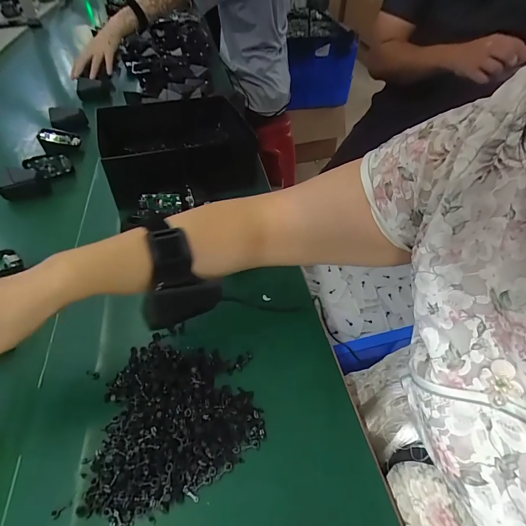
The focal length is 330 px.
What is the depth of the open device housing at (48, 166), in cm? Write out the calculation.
Edge pixels: (23, 167), (73, 166)
Actual span ~ 8.4 cm
Span in the image = sqrt((73 - 23)**2 + (167 - 166)**2) = 50 px
Depth = focal length * actual span / span in the image = 330 * 8.4 / 50 = 55.4 cm
